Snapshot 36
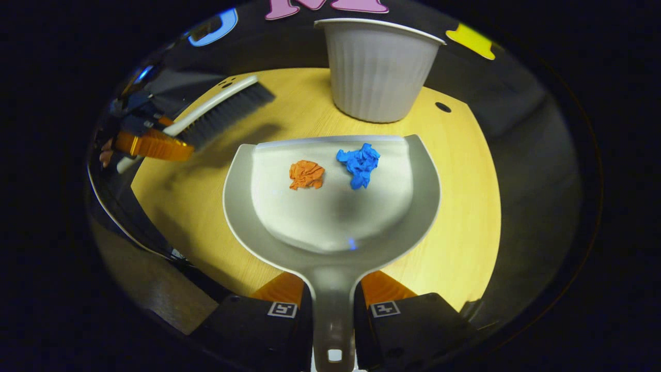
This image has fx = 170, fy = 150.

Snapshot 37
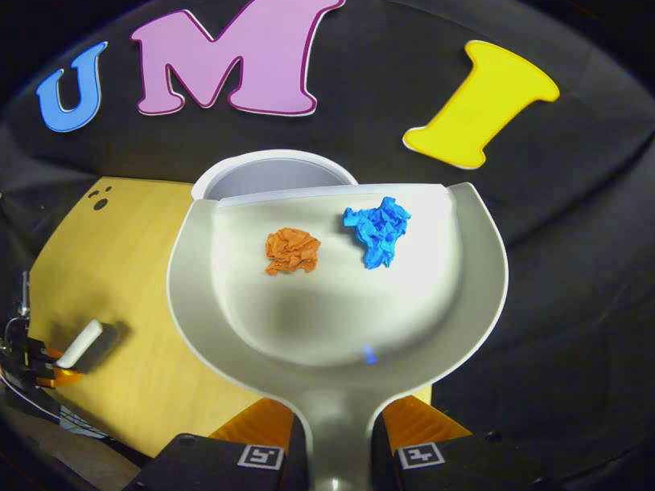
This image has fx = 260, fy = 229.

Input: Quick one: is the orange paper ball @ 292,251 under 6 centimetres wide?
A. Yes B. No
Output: A
